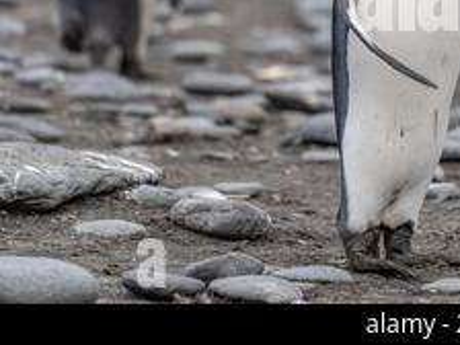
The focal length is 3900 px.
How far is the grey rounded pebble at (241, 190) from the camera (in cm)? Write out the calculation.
Opposite edges: (214, 188), (263, 188)
Real span ≈ 11.6 cm
Span in the image = 263 - 214 = 49 px
Distance from the camera = focal length * real span / span in the image = 3900 * 11.6 / 49 = 923.3 cm
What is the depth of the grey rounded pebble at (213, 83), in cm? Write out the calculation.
Opposite edges: (181, 81), (254, 86)
Real span ≈ 23.4 cm
Span in the image = sqrt((254 - 181)^2 + (86 - 81)^2) = 73 px
Distance from the camera = focal length * real span / span in the image = 3900 * 23.4 / 73 = 1250.1 cm
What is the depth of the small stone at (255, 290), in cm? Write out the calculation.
Opposite edges: (207, 289), (301, 289)
Real span ≈ 16.3 cm
Span in the image = 301 - 207 = 94 px
Distance from the camera = focal length * real span / span in the image = 3900 * 16.3 / 94 = 676.3 cm
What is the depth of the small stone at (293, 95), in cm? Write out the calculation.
Opposite edges: (264, 97), (331, 97)
Real span ≈ 20.7 cm
Span in the image = 331 - 264 = 67 px
Distance from the camera = focal length * real span / span in the image = 3900 * 20.7 / 67 = 1204.9 cm
